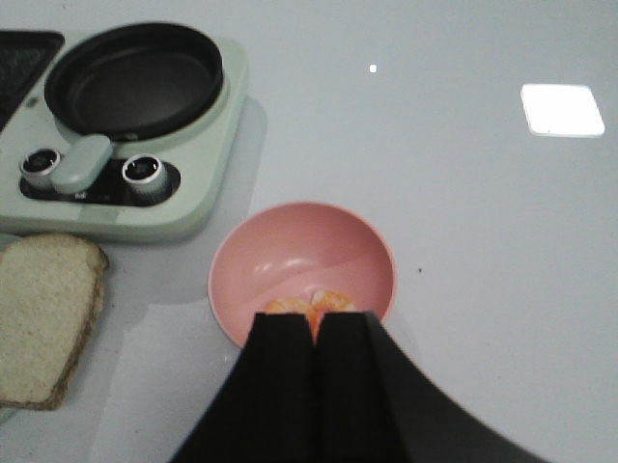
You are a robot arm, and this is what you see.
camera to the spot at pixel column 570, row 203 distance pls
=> approx. 44.4 centimeters
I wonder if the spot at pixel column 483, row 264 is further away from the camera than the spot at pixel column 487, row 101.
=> no
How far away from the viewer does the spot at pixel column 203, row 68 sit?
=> approx. 49.0 centimeters
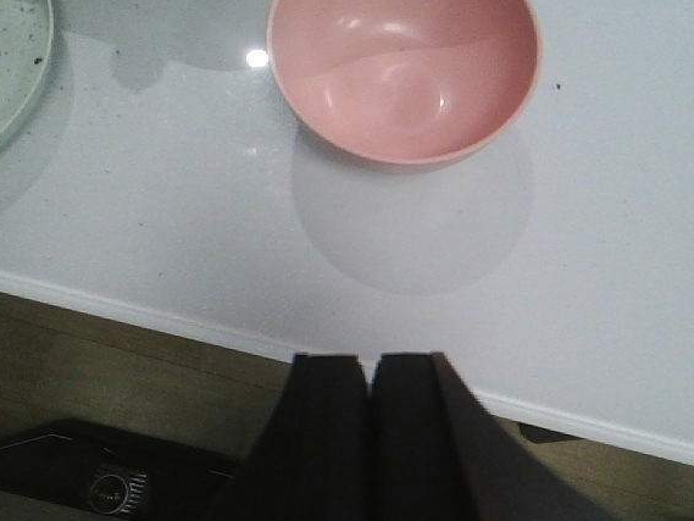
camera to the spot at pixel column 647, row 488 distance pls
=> approx. 106.1 centimeters
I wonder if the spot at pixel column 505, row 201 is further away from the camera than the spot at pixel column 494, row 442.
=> yes
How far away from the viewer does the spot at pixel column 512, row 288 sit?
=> approx. 32.1 centimeters
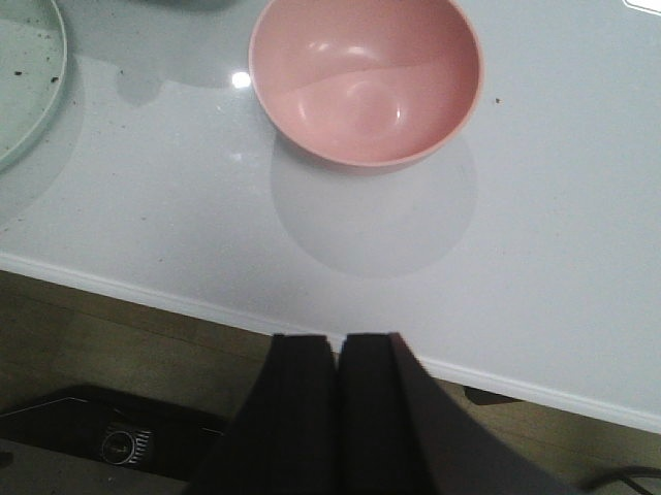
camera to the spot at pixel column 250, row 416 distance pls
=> approx. 8.1 centimeters
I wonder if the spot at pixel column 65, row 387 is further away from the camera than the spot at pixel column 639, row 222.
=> yes
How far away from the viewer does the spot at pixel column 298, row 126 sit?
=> approx. 32.3 centimeters
